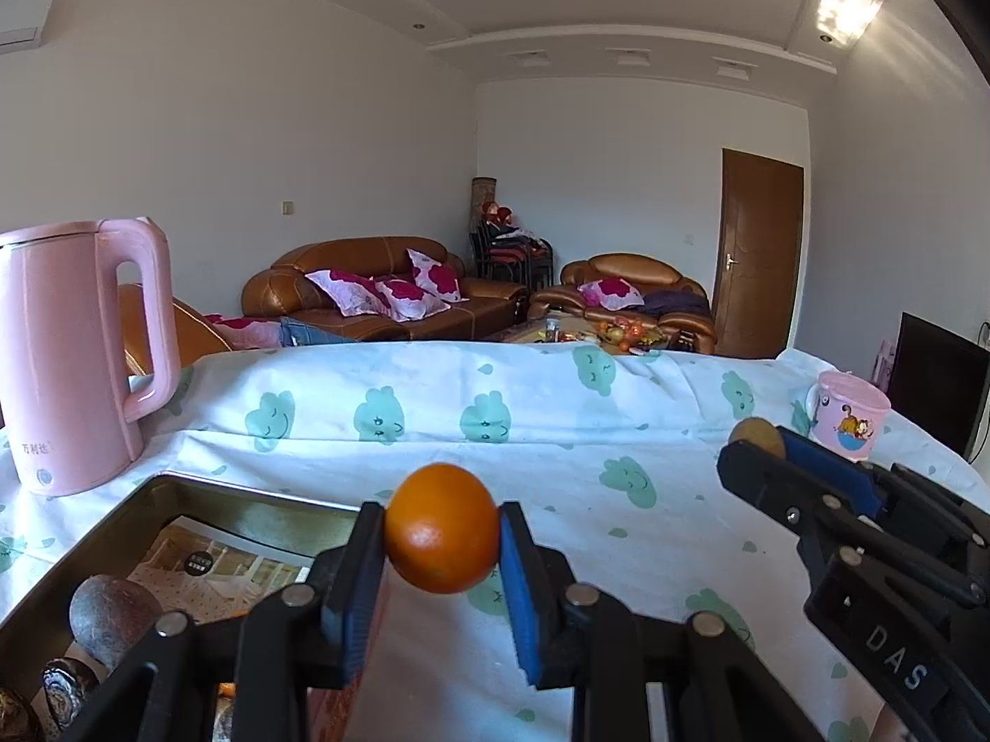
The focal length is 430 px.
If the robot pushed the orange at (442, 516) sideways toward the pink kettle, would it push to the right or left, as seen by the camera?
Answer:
Left
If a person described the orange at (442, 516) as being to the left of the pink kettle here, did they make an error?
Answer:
Yes
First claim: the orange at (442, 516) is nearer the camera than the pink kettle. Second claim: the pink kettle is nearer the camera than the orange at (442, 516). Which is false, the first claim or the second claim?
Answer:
The second claim
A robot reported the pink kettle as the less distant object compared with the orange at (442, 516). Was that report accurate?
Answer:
No
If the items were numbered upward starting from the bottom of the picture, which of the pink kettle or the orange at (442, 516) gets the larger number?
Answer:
The pink kettle
